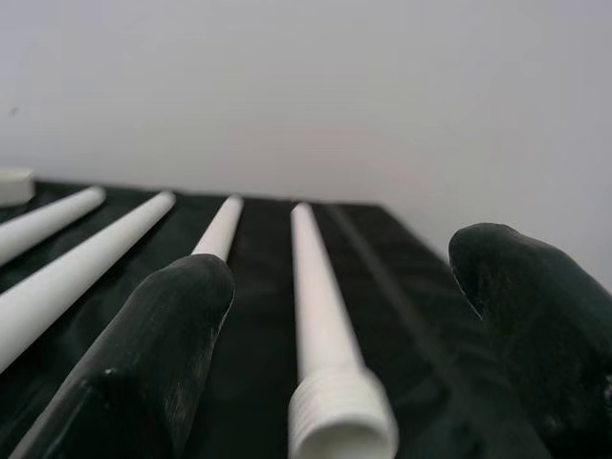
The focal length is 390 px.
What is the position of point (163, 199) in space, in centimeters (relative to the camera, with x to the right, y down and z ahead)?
(-20.4, -3.6, 54.4)

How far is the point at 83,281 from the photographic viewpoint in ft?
1.032

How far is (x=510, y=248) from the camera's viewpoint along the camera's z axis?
3.12 inches

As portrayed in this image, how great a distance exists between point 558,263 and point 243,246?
429 mm

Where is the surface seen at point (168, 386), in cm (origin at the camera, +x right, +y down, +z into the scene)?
(-2.3, 2.7, 6.4)

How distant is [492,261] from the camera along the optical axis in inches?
3.26

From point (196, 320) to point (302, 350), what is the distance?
7.30 inches

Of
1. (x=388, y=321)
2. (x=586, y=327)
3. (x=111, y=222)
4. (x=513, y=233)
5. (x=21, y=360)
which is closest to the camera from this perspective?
(x=586, y=327)

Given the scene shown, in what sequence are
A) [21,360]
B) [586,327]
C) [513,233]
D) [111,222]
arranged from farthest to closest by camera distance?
[111,222] → [21,360] → [513,233] → [586,327]

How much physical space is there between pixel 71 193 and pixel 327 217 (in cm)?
36.4

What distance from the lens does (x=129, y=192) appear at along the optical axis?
1.830 ft

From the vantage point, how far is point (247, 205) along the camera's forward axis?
0.615 metres

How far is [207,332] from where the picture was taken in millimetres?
81

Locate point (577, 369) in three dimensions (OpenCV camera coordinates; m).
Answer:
(0.041, 0.022, 0.059)

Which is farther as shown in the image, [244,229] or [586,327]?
[244,229]

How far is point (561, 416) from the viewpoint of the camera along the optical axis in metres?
0.063

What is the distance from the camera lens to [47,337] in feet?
0.866

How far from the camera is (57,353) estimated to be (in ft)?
0.823

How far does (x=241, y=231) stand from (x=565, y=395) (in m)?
0.481

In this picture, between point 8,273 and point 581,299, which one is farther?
point 8,273

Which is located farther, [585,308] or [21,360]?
[21,360]

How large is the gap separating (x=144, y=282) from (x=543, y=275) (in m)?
0.075
